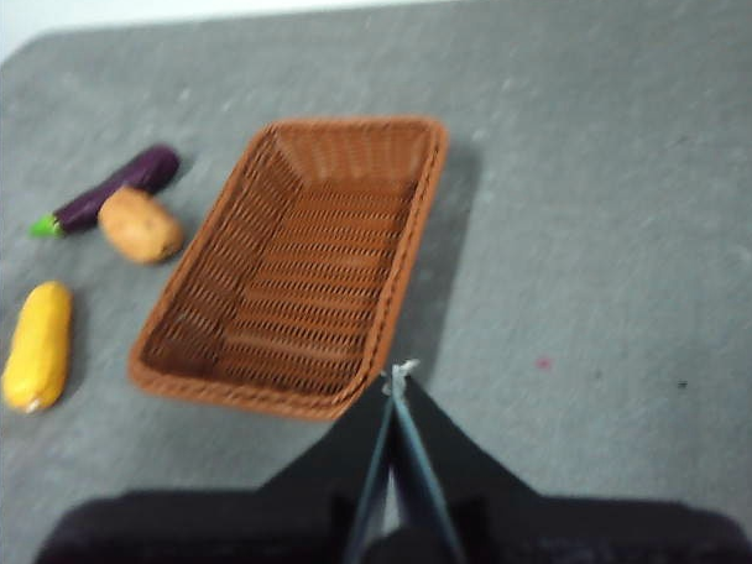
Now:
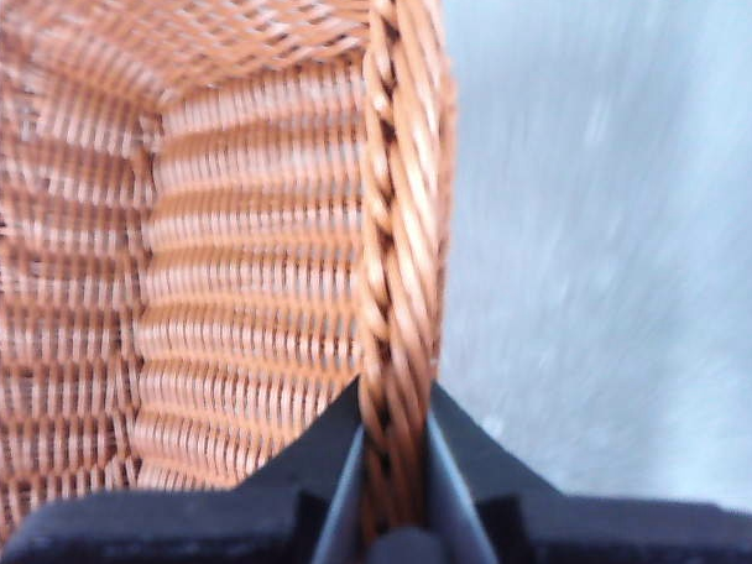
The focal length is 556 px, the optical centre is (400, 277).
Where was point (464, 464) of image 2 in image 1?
on the gripper
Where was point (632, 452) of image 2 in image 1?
[498, 280]
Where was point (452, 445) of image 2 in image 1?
on the gripper
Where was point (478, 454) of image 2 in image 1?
on the gripper
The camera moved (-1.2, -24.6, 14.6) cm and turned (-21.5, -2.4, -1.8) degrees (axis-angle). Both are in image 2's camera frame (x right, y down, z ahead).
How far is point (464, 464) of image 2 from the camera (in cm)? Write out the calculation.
In image 1: it moves with the camera, so can't triangulate
Depth by eye ≈ 8.8 cm
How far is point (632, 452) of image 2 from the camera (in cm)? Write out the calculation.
In image 1: (498, 280)
Lens distortion: small
Without the rotation = (498, 280) rotated by (21.5, 2.4, 1.8) degrees = (534, 64)
Shift in y = 64 - 452 = -388 px
Pixels from centre = 64 - 277 = -213 px
Depth = (focal length · move down - pixels from centre · move ahead) / shift = (556 · (-24.6) - (-213) · 14.6) / (-388) = (-13677.6 - (-3109.8)) / (-388) = -10567.8 / (-388) = 27.2 cm
